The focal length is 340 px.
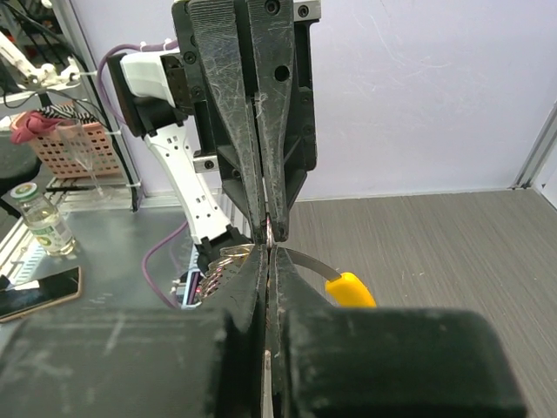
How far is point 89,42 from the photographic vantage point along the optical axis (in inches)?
25.49

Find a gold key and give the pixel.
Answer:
(228,254)

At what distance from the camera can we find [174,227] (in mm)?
806

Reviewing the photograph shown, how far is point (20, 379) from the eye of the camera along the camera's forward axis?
31 millimetres

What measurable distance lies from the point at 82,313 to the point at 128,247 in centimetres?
79.2

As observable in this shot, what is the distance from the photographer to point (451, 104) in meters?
0.761

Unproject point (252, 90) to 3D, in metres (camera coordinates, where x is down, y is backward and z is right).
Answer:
(-0.060, -0.167, -0.010)

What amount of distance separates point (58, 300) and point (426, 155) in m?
0.878

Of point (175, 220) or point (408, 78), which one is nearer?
point (408, 78)

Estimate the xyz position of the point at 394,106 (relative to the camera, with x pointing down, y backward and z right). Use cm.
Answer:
(-23.8, -76.4, 27.2)

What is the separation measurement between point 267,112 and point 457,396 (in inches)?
5.80

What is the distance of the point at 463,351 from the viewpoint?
0.032 metres

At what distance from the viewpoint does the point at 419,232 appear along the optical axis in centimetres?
76.0

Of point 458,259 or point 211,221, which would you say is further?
point 458,259

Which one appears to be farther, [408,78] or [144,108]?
[408,78]

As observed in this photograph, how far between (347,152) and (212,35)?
71.6 centimetres

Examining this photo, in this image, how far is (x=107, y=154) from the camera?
827 mm

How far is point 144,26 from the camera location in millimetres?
630
